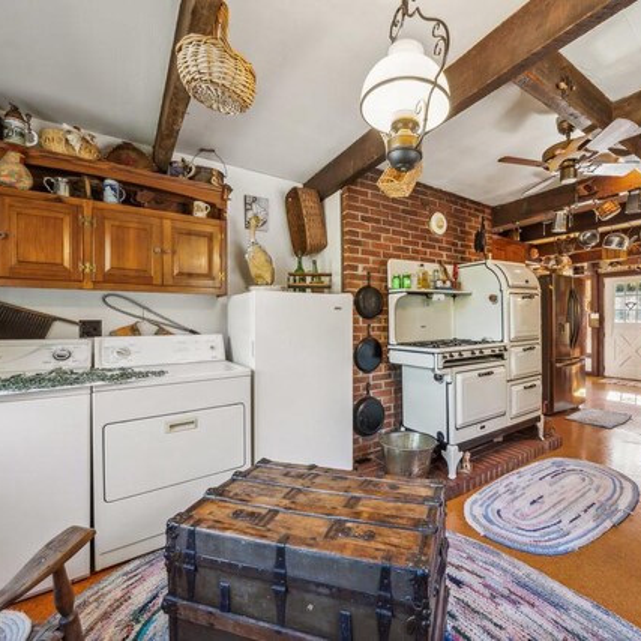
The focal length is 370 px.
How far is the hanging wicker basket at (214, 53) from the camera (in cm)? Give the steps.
Edges: (216, 13), (253, 103)
Physical span ≈ 33.1 cm
Apparent span = √((253 − 216)² + (103 − 13)²) = 97 px
Depth = focal length × physical span / apparent span = 370 × 33.1 / 97 = 126.3 cm
